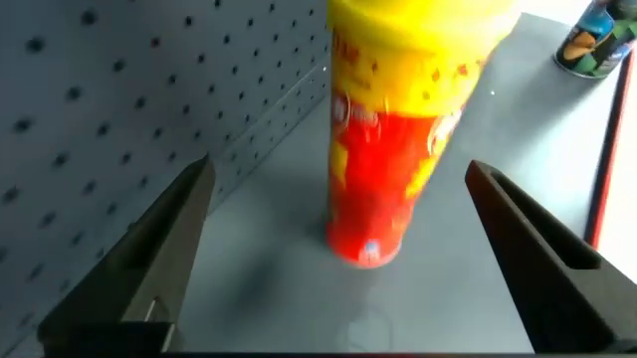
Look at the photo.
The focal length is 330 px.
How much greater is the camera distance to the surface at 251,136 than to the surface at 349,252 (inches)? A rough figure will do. 2 inches
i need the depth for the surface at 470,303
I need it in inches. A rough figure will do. 10 inches
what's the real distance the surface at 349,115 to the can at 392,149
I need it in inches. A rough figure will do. 1 inch
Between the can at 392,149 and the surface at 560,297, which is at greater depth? the can at 392,149
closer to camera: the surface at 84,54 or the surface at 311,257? the surface at 84,54
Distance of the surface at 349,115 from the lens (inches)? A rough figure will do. 6 inches
